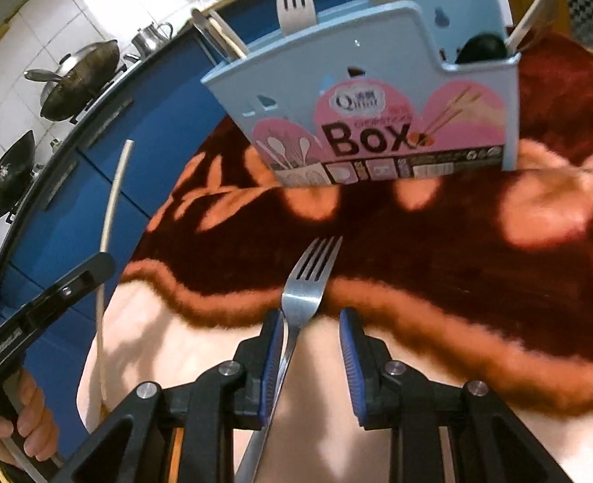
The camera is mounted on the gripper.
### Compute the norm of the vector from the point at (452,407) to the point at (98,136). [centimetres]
72.4 cm

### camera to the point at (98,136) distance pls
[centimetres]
49.1 cm

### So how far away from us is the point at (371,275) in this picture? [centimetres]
13.6 cm

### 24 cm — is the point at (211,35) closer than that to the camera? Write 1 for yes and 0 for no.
1

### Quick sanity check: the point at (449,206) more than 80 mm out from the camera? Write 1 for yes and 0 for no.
1

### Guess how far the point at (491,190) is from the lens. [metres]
0.127 m

